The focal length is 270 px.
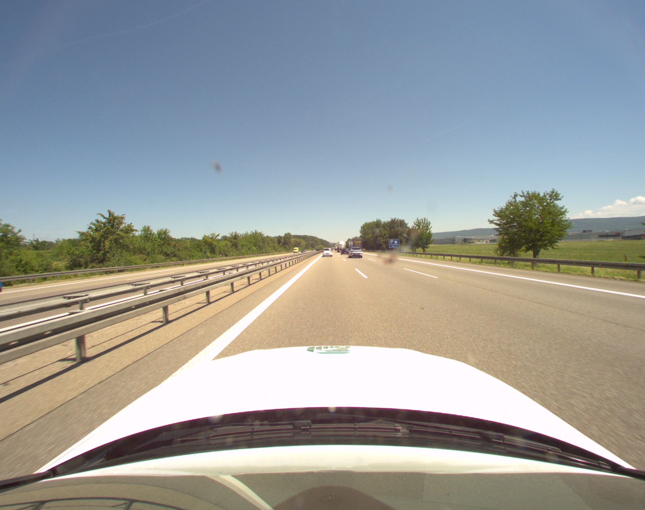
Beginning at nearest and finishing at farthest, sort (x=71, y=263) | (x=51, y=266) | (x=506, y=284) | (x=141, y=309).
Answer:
1. (x=141, y=309)
2. (x=506, y=284)
3. (x=51, y=266)
4. (x=71, y=263)

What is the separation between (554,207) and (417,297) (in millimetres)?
24131

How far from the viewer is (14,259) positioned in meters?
21.5

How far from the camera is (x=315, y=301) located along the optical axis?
7726 millimetres

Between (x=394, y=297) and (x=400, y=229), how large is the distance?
65.5m

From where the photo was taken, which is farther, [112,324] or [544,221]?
[544,221]

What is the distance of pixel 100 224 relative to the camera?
30.7 metres

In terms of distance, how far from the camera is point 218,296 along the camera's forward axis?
9.08m

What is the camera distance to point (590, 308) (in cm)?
649

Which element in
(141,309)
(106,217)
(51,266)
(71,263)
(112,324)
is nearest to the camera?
(112,324)

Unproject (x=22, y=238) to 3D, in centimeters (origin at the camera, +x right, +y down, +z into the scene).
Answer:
(-2431, -134, 2179)

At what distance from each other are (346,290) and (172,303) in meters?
5.65

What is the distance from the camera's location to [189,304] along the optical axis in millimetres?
7971

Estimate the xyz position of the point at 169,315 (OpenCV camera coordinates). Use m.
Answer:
(-3.72, 1.45, 6.56)

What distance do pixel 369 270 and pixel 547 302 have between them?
35.9 ft

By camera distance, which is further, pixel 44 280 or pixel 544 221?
pixel 544 221

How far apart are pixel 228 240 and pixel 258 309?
226ft

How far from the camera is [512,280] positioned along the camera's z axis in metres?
11.8

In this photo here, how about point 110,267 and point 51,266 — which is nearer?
point 51,266

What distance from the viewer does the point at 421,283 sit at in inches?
435

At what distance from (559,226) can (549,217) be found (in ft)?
6.96

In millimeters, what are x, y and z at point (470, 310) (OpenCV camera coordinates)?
(3553, 1302, 6420)

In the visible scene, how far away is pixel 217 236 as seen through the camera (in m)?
60.2
